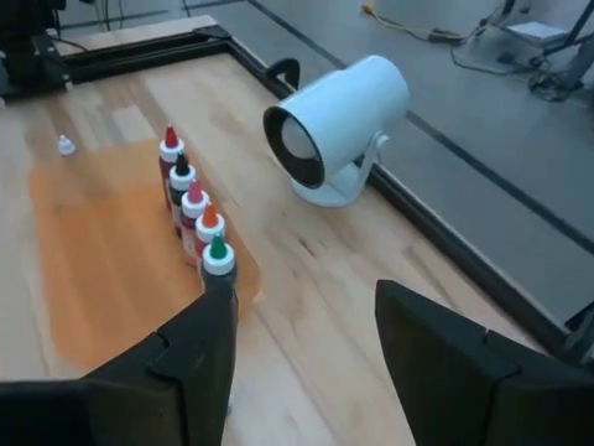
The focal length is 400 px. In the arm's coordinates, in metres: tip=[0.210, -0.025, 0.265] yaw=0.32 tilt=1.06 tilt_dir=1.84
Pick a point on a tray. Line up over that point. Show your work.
Tray: pixel (131, 273)
Going straight down, the gripper lands: below the picture
Error right in the picture ~ -0.139 m
Error up in the picture ~ 0.189 m
Picture right, in the arm's axes = (cos(yaw), sin(yaw)) = (cos(0.32), sin(0.32)) = (0.949, 0.315)
Picture up, in the arm's axes = (-sin(yaw), cos(yaw)) = (-0.315, 0.949)
Move = error right * picture right + error up * picture up = -0.139 * (0.949, 0.315) + 0.189 * (-0.315, 0.949) = (-0.191, 0.136) m
Goal = tip + move = (0.210, -0.025) + (-0.191, 0.136) = (0.019, 0.111) m
Length of the move = sqrt((-0.191)**2 + 0.136**2) = 0.234 m
Lined up already (within 0.02 m)? 0.234 >= 0.02, so no
